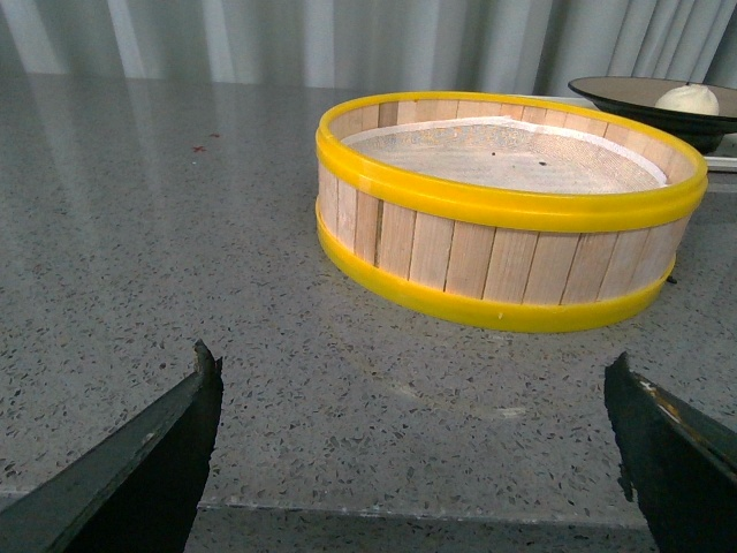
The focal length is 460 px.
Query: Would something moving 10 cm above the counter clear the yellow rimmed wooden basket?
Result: yes
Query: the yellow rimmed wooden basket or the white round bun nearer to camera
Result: the yellow rimmed wooden basket
